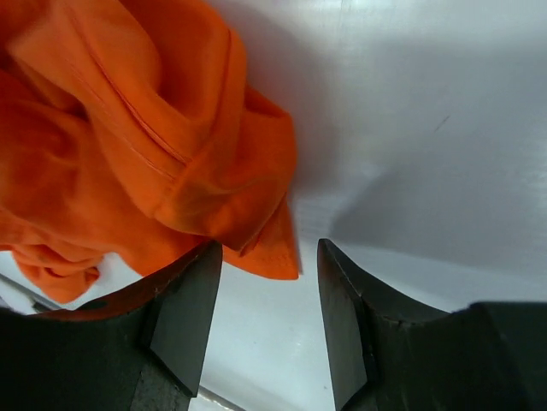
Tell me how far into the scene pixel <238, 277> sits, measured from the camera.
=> 21.1 centimeters.
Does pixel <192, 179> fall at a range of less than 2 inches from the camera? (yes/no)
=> No.
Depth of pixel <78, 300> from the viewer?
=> 41.4 centimeters.
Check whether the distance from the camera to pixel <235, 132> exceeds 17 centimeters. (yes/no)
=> No.
